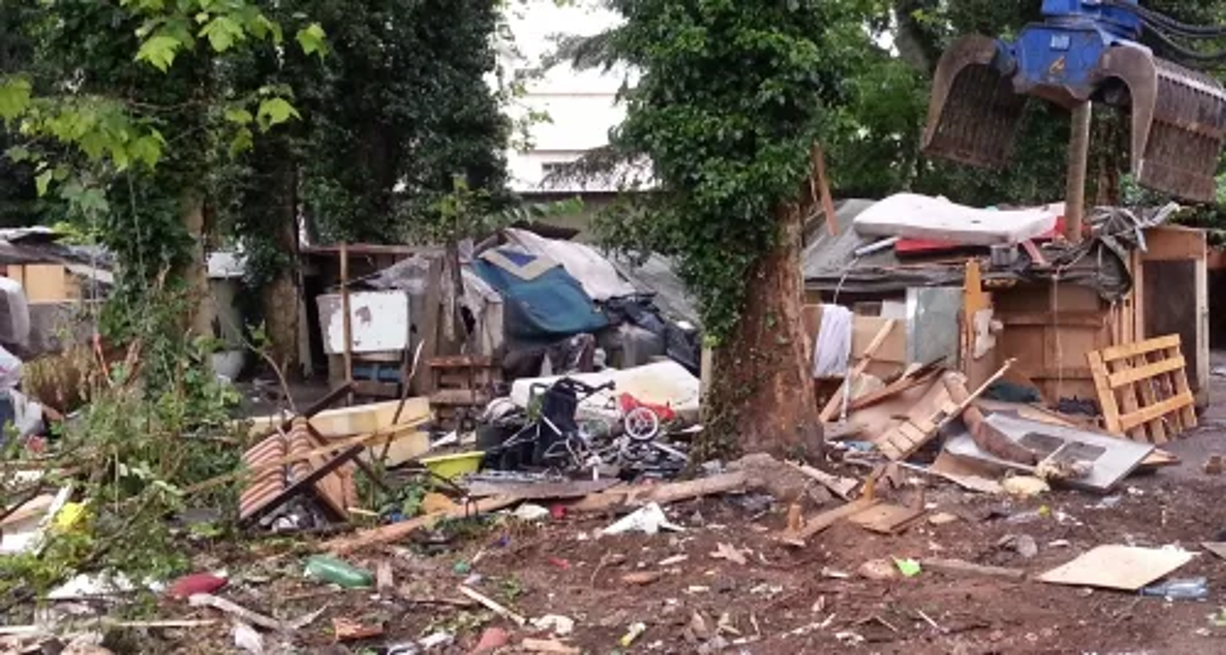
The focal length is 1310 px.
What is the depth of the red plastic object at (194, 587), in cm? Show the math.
Endpoints: (169, 589), (227, 578)
Actual span: about 33.7 cm
Span in pixels = sqrt((227 - 169)^2 + (589 - 578)^2) = 59 px
Depth = focal length * actual span / span in pixels = 1310 * 33.7 / 59 = 748.3 cm
